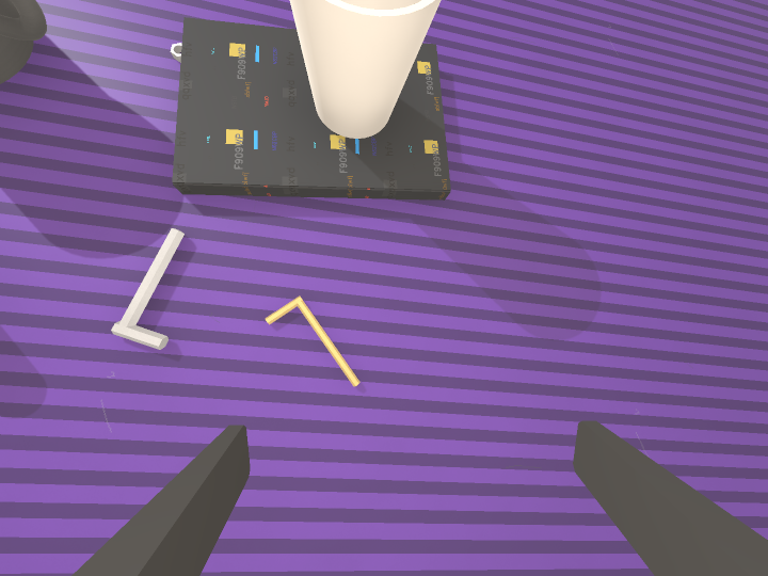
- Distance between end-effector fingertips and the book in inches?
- 7.7 inches.
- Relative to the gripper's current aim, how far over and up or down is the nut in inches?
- Left by 5.7 inches, then up by 7.0 inches.
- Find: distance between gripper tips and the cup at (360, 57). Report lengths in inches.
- 6.2 inches.
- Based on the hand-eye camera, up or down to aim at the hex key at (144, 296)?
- Up.
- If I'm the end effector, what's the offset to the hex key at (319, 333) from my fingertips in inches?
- Left by 1.8 inches, then up by 0.0 inches, then forward by 3.8 inches.
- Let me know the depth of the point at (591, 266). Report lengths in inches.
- 9.2 inches.
